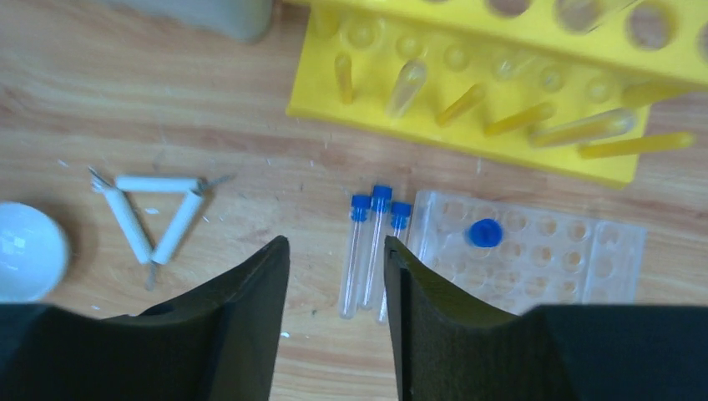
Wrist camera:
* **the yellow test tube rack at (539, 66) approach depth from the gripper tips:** 133 mm
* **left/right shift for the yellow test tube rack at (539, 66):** right: 128 mm
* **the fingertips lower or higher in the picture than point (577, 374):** higher
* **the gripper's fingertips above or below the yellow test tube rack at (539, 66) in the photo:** below
